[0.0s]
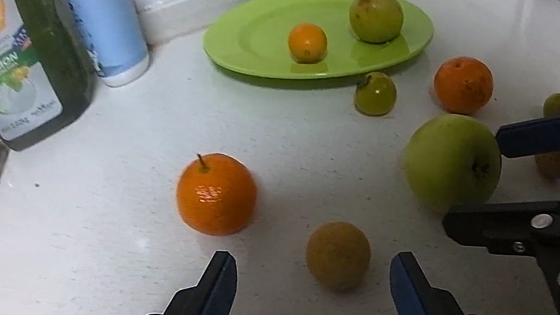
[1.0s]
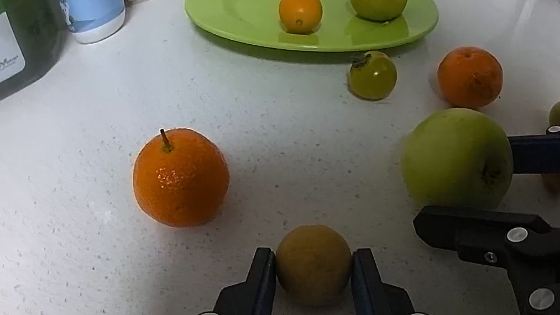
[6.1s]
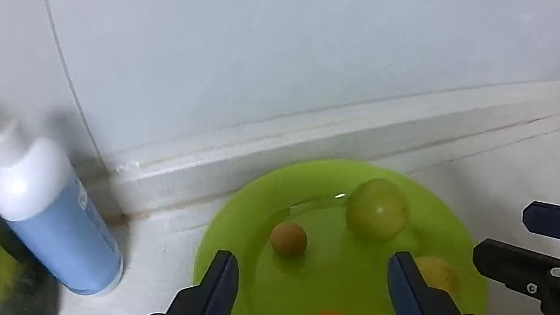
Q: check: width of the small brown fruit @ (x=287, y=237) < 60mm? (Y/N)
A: Y
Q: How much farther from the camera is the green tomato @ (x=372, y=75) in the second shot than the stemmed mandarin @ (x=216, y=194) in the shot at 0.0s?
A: 35mm
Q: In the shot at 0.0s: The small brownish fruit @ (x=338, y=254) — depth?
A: approx. 133mm
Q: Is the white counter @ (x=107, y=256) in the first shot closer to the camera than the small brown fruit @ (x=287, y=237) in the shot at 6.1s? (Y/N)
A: Y
